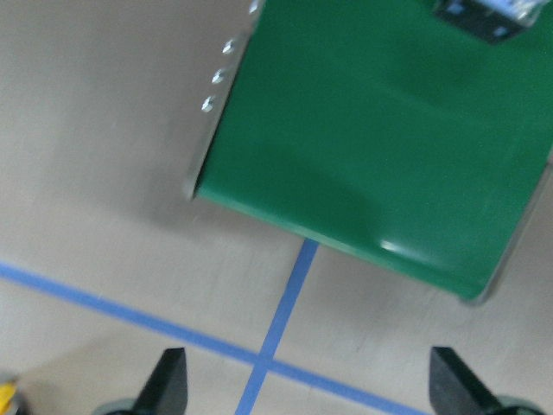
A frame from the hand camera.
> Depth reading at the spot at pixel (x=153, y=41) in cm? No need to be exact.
25 centimeters.
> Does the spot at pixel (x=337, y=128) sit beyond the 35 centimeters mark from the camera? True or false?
False.
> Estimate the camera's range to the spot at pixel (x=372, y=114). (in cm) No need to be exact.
18 centimeters.
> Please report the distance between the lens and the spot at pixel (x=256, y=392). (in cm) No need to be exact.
28 centimeters.
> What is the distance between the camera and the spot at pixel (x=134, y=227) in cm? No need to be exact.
26 centimeters.
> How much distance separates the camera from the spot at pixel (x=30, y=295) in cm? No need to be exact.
26 centimeters.
